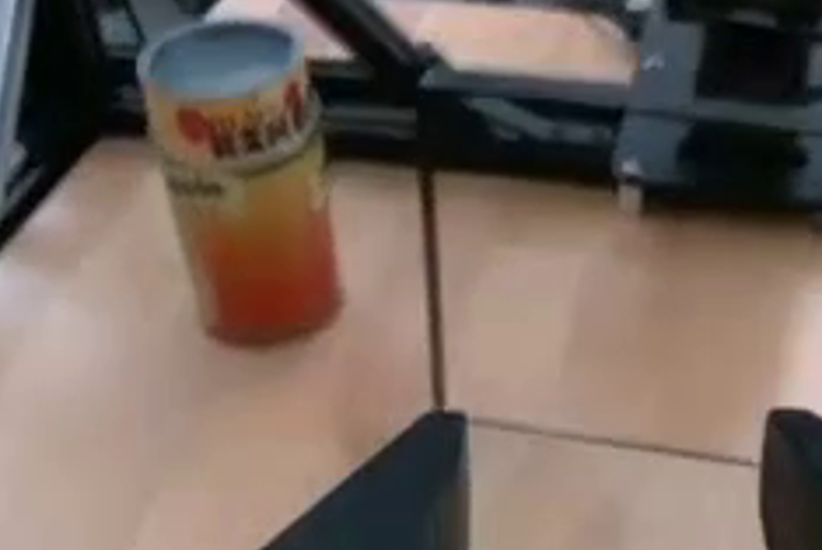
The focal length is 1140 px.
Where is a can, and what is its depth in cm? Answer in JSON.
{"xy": [229, 92], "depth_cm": 41.6}
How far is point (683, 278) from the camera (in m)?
0.530
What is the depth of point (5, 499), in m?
0.429
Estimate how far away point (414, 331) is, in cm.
50.3
